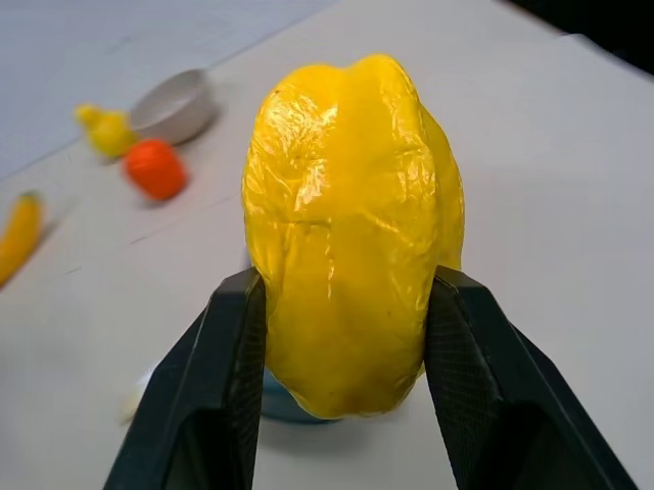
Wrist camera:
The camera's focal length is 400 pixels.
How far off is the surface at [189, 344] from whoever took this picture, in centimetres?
6.6 centimetres

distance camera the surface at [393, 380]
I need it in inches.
3.3 inches

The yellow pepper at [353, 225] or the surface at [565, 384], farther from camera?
the yellow pepper at [353, 225]

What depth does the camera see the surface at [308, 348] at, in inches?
3.3 inches

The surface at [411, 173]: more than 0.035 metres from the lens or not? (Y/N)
Y

